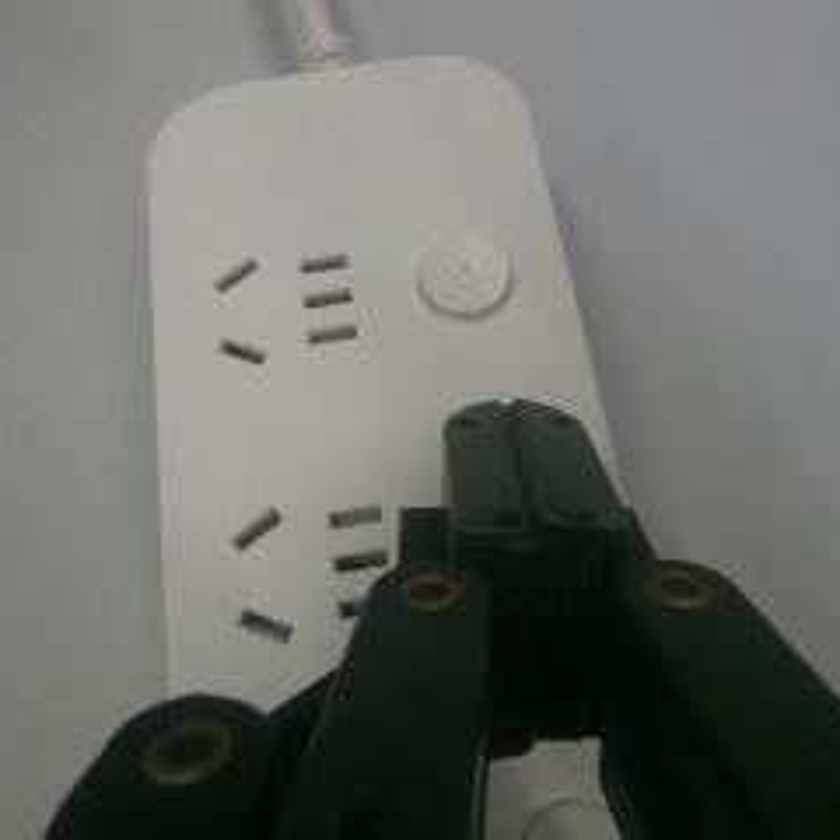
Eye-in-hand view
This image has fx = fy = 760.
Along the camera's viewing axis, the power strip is 12 cm out.
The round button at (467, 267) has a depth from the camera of 12 cm.
